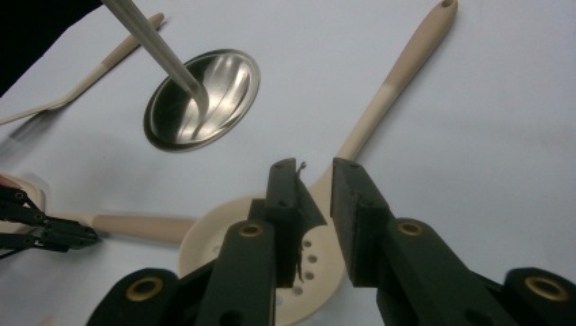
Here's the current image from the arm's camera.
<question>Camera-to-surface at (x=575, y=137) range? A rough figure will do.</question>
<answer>8 in</answer>
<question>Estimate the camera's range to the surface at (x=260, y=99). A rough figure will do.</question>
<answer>12 in</answer>
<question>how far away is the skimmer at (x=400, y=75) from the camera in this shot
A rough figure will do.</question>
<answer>10 in</answer>
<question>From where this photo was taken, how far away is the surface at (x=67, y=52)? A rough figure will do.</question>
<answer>20 in</answer>
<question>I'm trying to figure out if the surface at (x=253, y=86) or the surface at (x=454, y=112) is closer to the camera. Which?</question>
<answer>The surface at (x=454, y=112)</answer>
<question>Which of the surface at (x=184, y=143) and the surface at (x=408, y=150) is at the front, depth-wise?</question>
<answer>The surface at (x=408, y=150)</answer>
